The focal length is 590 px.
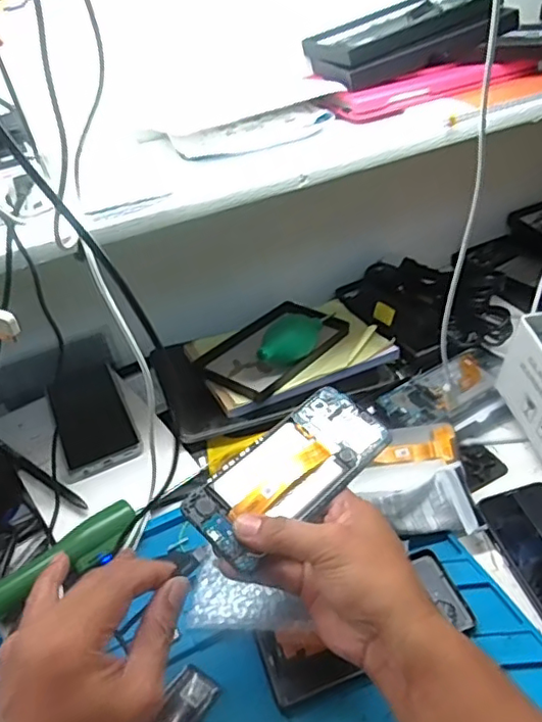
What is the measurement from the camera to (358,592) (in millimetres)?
339

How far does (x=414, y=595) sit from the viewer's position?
34.3 centimetres

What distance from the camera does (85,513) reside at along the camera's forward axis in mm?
554

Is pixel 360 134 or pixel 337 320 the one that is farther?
pixel 337 320

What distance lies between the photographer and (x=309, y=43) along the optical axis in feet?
2.016

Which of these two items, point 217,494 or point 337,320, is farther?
point 337,320

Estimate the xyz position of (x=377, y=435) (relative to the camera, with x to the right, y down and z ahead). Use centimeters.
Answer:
(8.3, 5.8, 45.0)

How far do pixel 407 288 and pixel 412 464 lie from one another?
266 millimetres

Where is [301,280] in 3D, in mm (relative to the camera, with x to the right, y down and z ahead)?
(42, -108, 793)

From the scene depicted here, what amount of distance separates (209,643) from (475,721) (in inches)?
8.61

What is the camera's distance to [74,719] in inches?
11.61

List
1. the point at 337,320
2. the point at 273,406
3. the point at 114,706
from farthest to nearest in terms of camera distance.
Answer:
the point at 337,320 > the point at 273,406 > the point at 114,706

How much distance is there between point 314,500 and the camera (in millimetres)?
414

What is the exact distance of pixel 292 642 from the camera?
1.450 feet

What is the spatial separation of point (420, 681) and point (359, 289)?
20.43 inches

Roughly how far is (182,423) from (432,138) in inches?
14.19

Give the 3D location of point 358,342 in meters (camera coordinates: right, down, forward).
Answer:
(0.102, -0.021, 0.680)

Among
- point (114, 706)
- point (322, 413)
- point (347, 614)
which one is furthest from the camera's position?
point (322, 413)

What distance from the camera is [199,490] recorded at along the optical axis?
418 millimetres

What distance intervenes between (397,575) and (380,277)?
47.6 centimetres

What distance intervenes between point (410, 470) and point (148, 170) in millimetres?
358

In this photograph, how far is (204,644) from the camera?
455mm

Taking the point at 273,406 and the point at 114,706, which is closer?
the point at 114,706
